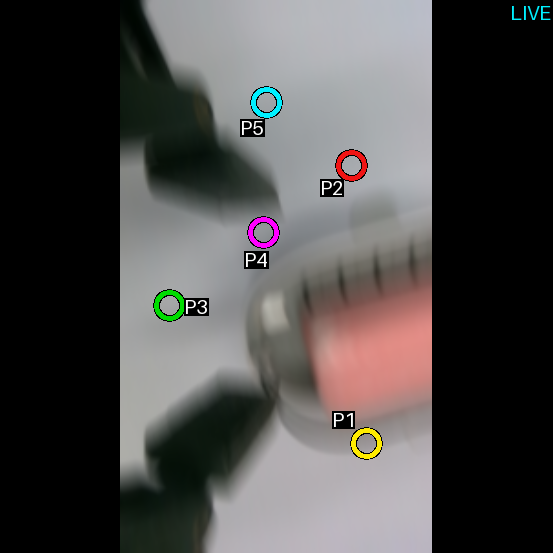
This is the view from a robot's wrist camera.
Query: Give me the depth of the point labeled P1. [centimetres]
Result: approximately 17.1 centimeters
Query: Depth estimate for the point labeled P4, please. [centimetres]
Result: approximately 16.2 centimeters
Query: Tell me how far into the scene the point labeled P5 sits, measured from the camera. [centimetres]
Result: approximately 15.7 centimeters
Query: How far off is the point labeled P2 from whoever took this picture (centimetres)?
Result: approximately 16.1 centimeters
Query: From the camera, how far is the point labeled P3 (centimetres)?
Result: approximately 16.3 centimeters
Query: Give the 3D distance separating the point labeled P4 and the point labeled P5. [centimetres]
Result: approximately 7.3 centimeters
